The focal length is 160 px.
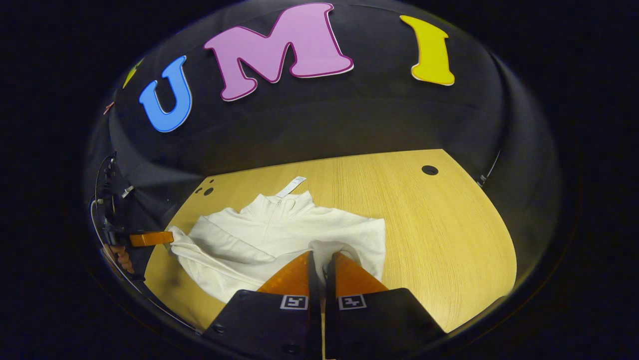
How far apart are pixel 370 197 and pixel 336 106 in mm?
296

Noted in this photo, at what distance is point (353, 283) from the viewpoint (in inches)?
3.41

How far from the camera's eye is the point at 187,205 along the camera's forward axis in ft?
1.839

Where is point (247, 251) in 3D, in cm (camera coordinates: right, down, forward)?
(-16.6, 17.5, 31.3)

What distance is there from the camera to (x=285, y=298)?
2.58 inches

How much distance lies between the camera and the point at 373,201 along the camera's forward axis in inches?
14.95

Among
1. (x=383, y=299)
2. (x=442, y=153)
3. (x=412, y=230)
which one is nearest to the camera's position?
(x=383, y=299)

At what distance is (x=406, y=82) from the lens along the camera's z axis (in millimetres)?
309

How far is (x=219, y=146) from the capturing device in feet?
1.666

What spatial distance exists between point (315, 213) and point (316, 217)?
0.012 m

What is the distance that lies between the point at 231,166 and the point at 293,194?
338 mm

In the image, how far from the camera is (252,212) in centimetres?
43.0

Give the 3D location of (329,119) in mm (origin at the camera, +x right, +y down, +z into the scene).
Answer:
(26, -216, 439)

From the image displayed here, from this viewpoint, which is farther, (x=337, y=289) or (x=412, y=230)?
(x=412, y=230)

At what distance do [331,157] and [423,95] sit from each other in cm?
40.4

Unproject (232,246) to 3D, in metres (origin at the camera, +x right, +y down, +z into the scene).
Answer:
(-0.219, 0.177, 0.331)

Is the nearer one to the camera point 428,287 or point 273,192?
point 428,287

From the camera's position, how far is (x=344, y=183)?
1.518 ft

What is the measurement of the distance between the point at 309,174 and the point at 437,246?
0.443 meters

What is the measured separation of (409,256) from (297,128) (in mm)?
477

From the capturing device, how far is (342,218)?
347mm

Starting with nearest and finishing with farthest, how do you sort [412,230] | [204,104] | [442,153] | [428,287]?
[428,287]
[412,230]
[204,104]
[442,153]

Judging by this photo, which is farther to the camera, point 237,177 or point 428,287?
point 237,177
